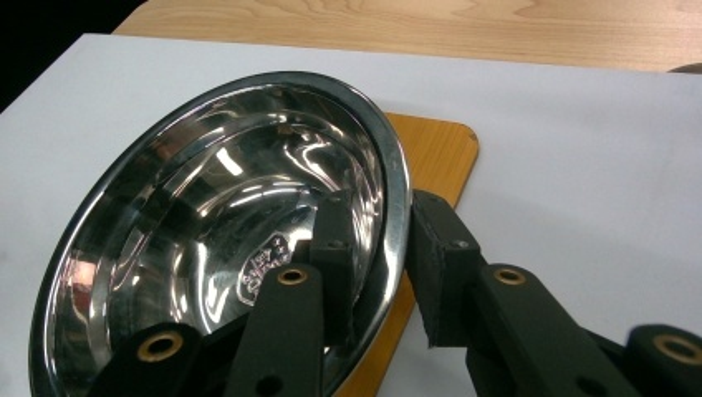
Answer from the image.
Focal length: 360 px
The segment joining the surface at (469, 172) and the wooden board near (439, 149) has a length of 1.7 cm.
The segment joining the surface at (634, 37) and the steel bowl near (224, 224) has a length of 22.8 cm.
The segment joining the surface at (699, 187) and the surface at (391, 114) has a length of 11.9 cm.
